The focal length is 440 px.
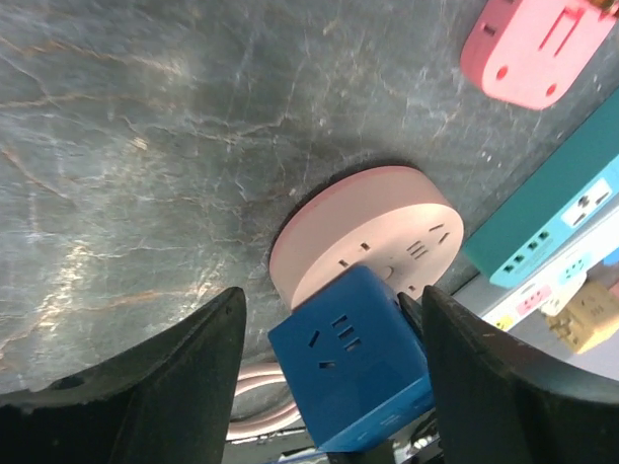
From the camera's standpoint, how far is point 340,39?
0.518 ft

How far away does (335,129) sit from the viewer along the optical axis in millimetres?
185

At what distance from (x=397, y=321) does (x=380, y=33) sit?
0.115m

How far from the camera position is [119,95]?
0.141m

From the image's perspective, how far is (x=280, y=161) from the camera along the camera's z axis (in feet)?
0.605

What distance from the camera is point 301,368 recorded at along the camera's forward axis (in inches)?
7.74

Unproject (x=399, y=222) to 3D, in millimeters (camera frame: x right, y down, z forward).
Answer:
(41, -4, 196)

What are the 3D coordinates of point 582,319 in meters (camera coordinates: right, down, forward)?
(0.300, 0.097, 0.460)

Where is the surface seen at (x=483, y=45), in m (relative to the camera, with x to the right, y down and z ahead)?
(0.071, -0.076, 0.173)

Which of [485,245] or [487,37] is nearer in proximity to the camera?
[487,37]

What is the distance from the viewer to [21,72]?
0.126 meters

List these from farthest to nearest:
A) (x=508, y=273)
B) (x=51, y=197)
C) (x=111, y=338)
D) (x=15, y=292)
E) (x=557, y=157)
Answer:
1. (x=508, y=273)
2. (x=557, y=157)
3. (x=111, y=338)
4. (x=15, y=292)
5. (x=51, y=197)

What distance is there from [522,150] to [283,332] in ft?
0.577

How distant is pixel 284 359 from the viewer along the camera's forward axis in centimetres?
20.2

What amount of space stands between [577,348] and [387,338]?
0.408 m

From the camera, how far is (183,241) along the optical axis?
0.193 m

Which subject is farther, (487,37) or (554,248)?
(554,248)

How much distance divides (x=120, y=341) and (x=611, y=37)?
0.294 metres

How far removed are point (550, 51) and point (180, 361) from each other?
19.1 cm

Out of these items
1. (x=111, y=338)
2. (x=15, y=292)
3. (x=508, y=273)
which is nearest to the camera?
(x=15, y=292)

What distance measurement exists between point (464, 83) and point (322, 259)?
104 millimetres

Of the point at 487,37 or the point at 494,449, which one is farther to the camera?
the point at 487,37

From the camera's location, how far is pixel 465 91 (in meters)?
0.201
